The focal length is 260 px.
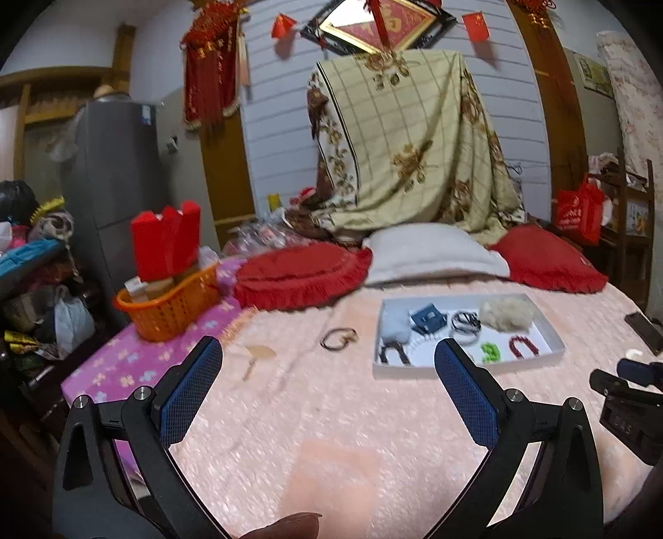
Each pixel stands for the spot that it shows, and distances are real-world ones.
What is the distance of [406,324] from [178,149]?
1850 mm

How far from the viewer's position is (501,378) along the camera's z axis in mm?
300

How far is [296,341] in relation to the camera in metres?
0.49

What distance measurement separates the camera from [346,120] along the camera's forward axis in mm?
1067

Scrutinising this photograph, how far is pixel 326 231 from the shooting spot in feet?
3.65

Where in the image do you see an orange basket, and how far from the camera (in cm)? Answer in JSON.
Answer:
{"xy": [169, 306], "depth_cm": 51.4}

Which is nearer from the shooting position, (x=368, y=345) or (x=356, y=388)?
(x=356, y=388)

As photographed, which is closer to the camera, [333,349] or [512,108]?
[333,349]

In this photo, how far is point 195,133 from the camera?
1.38 m

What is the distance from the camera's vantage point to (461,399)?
0.08 meters

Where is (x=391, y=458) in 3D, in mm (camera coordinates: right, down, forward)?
(74, 217, 232)

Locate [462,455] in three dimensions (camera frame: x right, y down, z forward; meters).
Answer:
(0.156, 0.213, 0.209)

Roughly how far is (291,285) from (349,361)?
25.2 centimetres

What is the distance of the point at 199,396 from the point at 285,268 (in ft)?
1.85

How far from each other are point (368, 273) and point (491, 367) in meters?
0.39

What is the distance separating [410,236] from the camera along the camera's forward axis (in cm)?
68.4

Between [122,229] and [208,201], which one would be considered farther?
[208,201]

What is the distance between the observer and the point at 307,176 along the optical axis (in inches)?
52.94
